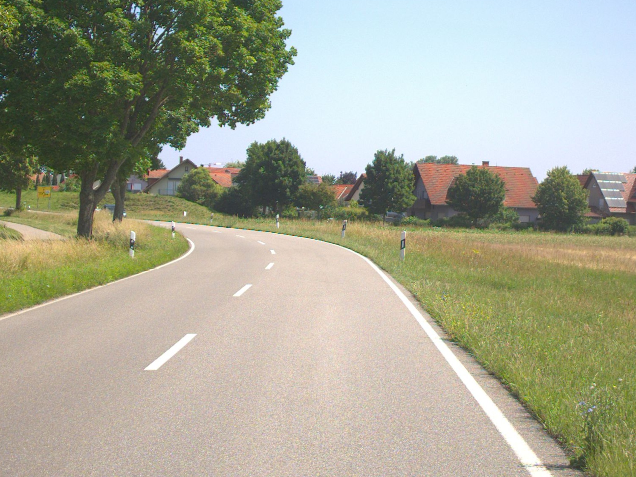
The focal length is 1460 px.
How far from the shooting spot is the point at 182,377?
1317 centimetres

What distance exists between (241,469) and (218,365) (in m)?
5.65

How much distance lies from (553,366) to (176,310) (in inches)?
385

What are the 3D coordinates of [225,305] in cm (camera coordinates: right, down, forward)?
(-143, 104, 2270)

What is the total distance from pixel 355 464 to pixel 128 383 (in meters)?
4.36

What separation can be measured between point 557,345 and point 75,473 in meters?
6.87

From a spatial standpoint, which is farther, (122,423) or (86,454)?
(122,423)

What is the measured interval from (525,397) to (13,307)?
11.1 m

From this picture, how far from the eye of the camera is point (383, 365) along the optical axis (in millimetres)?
14261

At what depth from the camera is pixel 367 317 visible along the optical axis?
2048cm

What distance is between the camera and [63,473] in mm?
8486

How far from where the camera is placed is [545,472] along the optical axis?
8458mm

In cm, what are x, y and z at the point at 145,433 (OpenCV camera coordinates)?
(-117, 131, 988)

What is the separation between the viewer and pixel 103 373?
1355 centimetres

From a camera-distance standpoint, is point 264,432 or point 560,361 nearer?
point 264,432

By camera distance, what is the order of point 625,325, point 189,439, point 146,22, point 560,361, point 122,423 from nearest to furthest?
point 189,439
point 122,423
point 560,361
point 625,325
point 146,22

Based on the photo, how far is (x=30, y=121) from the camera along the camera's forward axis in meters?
44.9

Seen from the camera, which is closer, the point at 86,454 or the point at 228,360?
the point at 86,454

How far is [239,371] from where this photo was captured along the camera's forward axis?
13.7m

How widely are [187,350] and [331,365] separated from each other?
2.03 m

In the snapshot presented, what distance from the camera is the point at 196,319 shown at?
1982 cm

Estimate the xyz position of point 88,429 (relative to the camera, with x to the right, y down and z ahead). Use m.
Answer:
(-1.58, 1.31, 10.12)

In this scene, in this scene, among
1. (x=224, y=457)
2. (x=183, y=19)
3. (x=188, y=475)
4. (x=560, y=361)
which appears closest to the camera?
(x=188, y=475)
